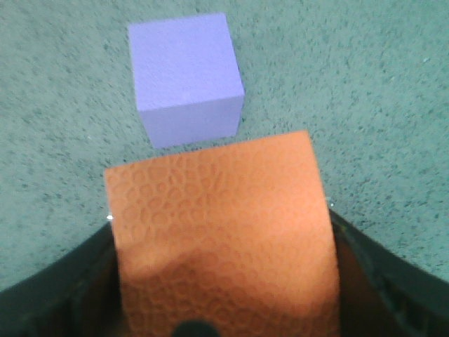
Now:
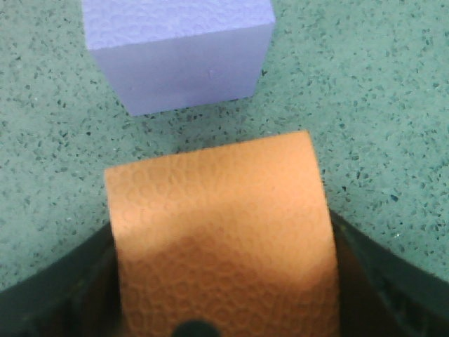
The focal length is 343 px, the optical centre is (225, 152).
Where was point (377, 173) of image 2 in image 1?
hidden
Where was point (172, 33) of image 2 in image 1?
[185, 101]
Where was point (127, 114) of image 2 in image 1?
[151, 147]
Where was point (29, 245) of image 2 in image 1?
[85, 234]
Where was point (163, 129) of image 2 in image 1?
hidden
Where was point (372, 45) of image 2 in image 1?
[316, 101]
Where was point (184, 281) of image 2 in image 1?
moved
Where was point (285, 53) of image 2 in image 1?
[258, 107]
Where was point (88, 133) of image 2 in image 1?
[125, 160]
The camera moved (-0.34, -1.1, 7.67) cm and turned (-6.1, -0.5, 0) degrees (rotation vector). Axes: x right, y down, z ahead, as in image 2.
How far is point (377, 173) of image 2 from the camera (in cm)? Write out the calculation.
Match in image 1: hidden, so can't triangulate
Depth by eye ≈ 16.0 cm
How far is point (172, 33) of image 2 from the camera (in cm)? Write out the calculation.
Match in image 1: (185, 101)
Lens distortion: small
With the camera's turn undone = (185, 101) rotated by (6.1, 0.5, 0) degrees = (187, 63)
Disparity in y = 63 - 33 = 30 px
Pixels from centre = 63 - 152 = -89 px
Depth = (focal length · move down - pixels from centre · move ahead) / disparity = (343 · (-1.1) - (-89) · 7.67) / 30 = (-377.3 - (-682.63)) / 30 = 305.33 / 30 = 10.2 cm
